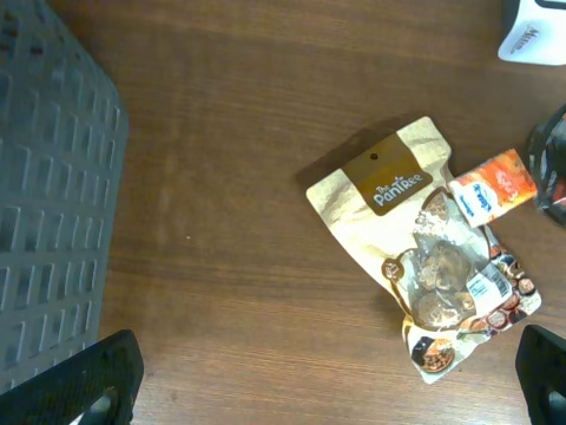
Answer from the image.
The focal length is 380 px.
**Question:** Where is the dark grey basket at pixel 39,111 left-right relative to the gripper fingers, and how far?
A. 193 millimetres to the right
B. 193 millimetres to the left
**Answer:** B

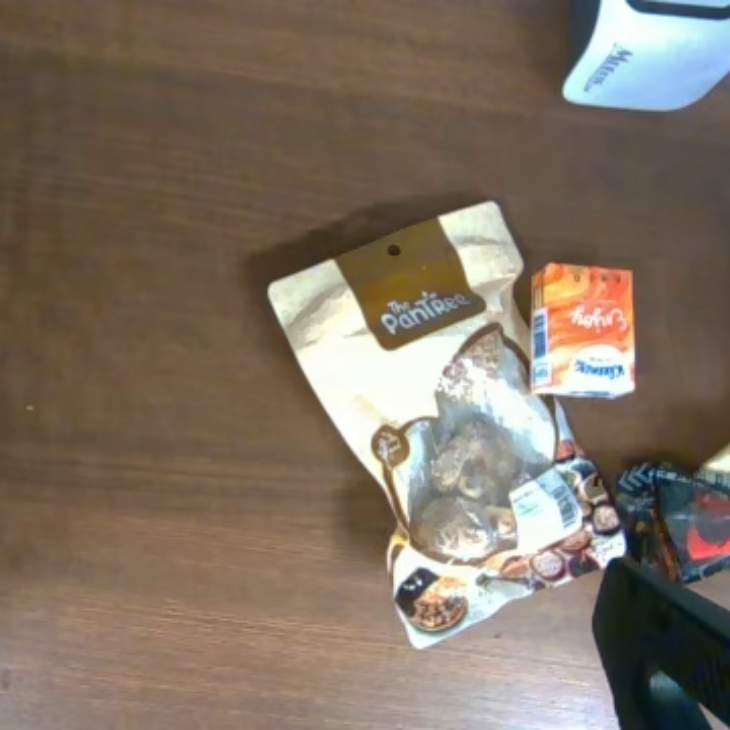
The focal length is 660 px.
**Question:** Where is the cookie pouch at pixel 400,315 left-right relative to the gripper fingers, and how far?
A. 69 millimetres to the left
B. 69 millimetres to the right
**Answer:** B

